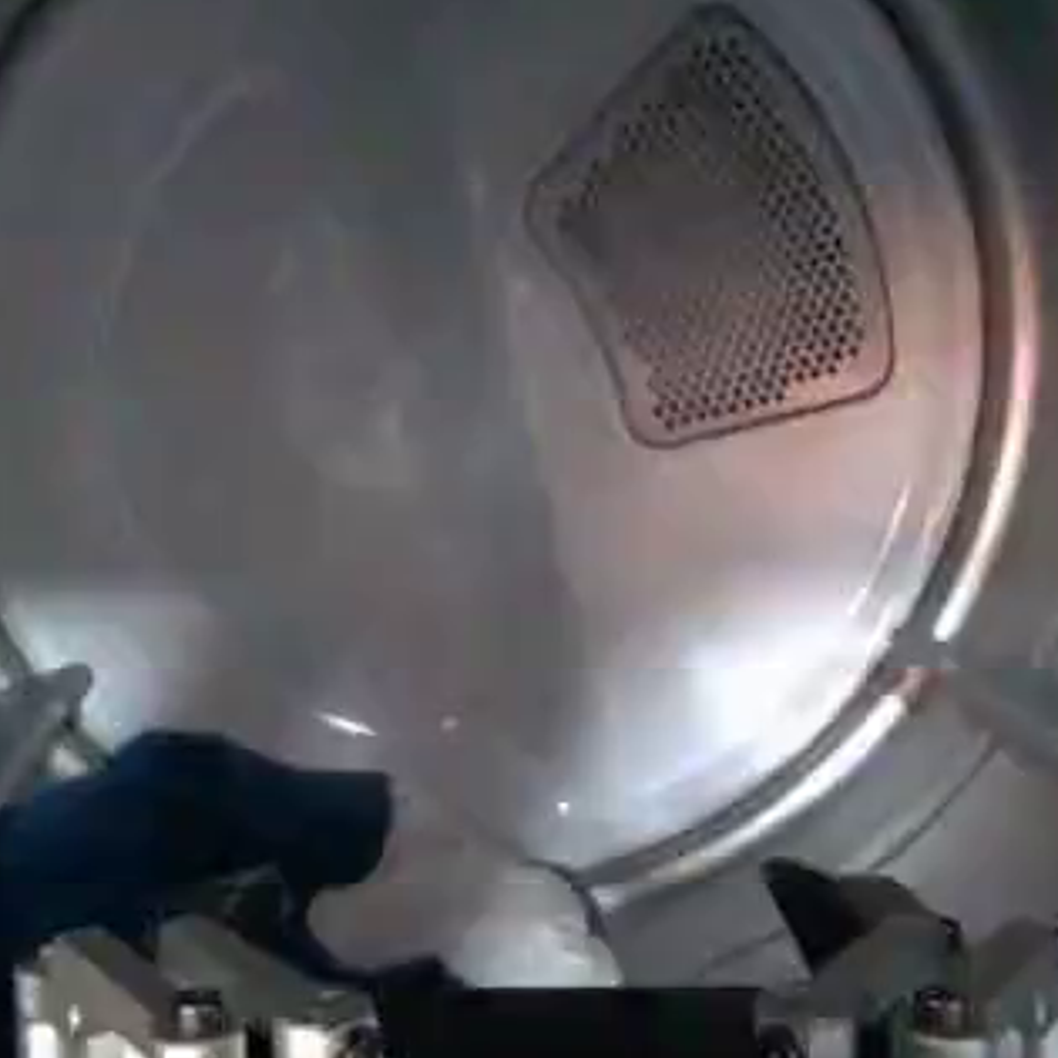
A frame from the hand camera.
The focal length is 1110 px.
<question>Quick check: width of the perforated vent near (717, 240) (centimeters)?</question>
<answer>1.3 centimeters.</answer>
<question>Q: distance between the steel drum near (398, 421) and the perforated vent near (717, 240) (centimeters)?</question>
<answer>1.6 centimeters.</answer>
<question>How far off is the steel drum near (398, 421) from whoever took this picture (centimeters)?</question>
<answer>5.1 centimeters.</answer>
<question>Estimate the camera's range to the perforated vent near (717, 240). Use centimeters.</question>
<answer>4.9 centimeters.</answer>
